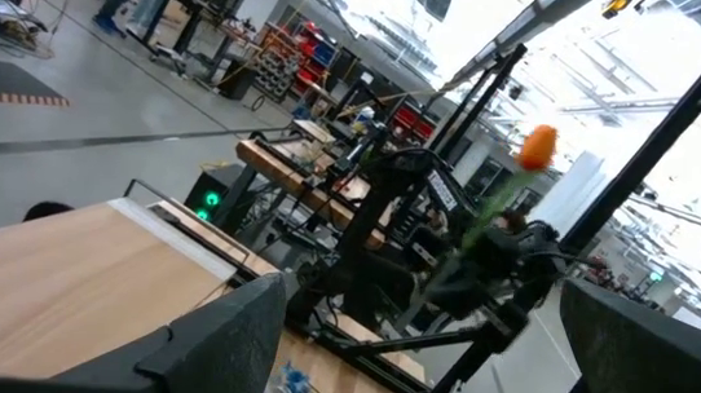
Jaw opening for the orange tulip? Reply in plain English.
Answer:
A gripper closing on the orange tulip needs an opening of about 1 in.
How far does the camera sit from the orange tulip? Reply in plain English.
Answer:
The camera is separated from the orange tulip by 15 in.
